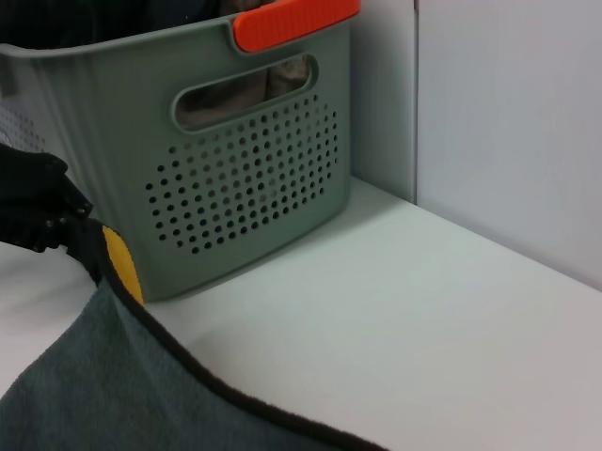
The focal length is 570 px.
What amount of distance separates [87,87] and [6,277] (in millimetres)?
225

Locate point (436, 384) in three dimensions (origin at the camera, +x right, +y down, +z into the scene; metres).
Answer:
(0.076, 0.093, 0.337)

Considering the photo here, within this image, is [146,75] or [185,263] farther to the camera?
[185,263]

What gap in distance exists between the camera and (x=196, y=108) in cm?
38.2

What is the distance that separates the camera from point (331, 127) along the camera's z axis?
1.510 ft

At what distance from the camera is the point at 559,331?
0.370m

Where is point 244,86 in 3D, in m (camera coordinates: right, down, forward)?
(-0.045, -0.100, 0.407)

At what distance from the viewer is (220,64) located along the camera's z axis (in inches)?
14.17

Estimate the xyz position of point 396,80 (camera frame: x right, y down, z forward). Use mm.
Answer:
(75, -123, 477)

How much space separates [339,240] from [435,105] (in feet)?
0.440

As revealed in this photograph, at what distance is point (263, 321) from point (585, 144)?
24.0 centimetres

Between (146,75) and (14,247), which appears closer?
(146,75)

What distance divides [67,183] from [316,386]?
18.9 cm

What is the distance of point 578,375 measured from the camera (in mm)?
336

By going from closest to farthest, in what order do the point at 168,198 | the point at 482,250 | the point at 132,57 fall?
the point at 132,57 → the point at 168,198 → the point at 482,250

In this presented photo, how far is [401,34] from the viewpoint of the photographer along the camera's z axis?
0.450m

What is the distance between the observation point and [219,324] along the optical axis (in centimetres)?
40.0

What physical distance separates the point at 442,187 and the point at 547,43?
0.159 metres

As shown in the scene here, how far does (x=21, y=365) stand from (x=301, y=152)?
0.807 ft

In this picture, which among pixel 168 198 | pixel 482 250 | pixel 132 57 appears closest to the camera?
pixel 132 57

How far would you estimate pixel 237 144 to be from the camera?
40.0 cm

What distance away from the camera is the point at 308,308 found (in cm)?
40.7
